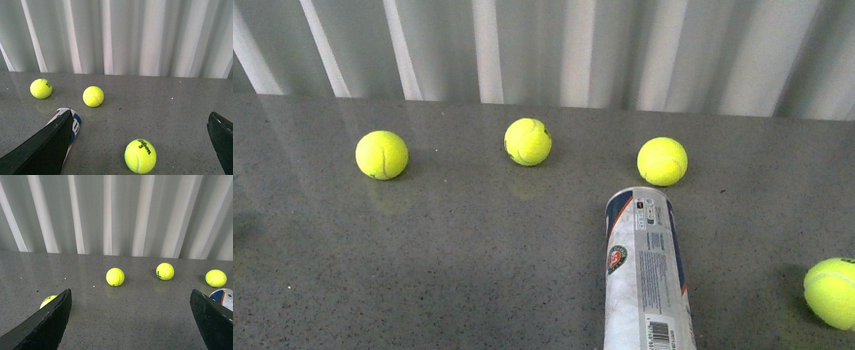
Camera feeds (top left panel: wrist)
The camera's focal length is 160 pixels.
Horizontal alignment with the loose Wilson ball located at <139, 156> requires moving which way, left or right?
Right.
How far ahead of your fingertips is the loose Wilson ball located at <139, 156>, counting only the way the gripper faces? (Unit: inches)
5.0 inches.
